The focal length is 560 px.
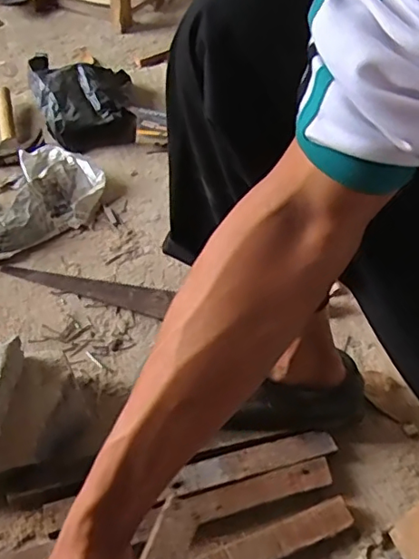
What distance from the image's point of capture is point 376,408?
72.9 centimetres

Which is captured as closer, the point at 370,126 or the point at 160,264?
the point at 370,126

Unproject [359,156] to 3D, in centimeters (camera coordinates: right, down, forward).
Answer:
(7.7, -6.4, 29.0)

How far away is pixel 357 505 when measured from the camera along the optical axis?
26.30 inches

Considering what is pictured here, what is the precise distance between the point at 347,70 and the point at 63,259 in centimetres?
67.8

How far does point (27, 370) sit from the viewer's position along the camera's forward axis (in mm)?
665

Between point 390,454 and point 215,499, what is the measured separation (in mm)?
224

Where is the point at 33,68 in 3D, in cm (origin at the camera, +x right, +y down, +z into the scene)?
(-35.0, -41.9, 105.6)

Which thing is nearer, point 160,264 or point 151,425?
point 151,425

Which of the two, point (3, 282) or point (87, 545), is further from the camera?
point (3, 282)

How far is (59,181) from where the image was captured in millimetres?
940

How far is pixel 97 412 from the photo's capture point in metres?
0.69

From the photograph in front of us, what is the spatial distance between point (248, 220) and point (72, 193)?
67.2 cm

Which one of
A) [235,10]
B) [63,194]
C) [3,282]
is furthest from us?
[63,194]

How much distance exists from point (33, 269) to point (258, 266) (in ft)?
1.97

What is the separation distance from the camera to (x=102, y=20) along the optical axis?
142.7cm

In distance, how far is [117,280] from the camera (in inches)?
33.21

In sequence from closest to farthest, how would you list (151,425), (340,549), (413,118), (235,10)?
(413,118)
(235,10)
(151,425)
(340,549)

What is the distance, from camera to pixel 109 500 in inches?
14.50

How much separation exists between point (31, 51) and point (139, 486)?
1248mm

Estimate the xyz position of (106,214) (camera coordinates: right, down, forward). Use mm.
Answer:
(-175, -110, 932)

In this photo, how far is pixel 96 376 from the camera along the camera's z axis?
0.75 m

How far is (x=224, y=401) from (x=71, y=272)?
0.54 meters
